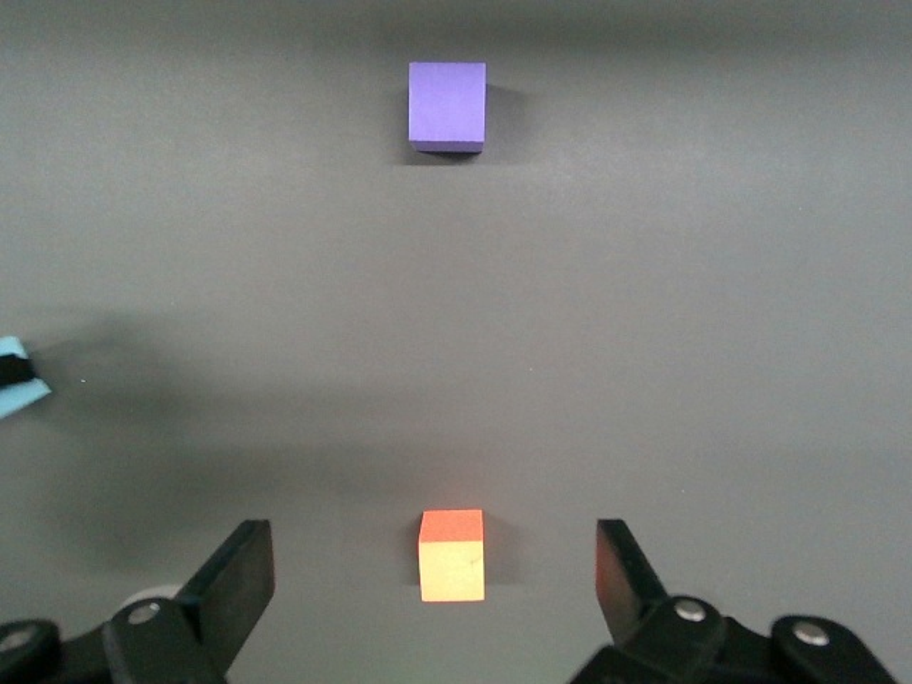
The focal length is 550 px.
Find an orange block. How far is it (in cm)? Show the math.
Location: (452, 556)
Opposite edges: (451, 510), (451, 602)
Size in the image = 602 − 510 = 92 px
Physical size ≈ 8.4 cm
Distance from the camera = focal length × physical size ÷ size in the image = 550 × 8.4 ÷ 92 = 50.2 cm
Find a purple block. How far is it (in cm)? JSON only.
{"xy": [446, 104], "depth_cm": 43.4}
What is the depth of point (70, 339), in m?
0.54
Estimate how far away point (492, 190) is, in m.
0.50
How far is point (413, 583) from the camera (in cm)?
58.1
